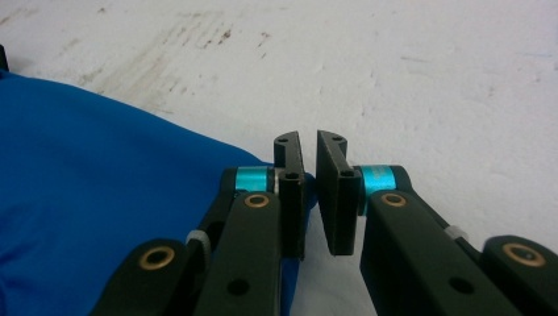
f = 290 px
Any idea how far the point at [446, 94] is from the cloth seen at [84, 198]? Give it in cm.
19.0cm
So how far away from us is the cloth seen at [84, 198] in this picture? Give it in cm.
15.0cm
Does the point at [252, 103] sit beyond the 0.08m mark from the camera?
Yes
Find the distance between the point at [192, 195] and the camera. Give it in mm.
136mm
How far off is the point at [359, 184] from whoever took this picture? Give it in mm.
81mm
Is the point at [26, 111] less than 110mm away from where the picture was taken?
No
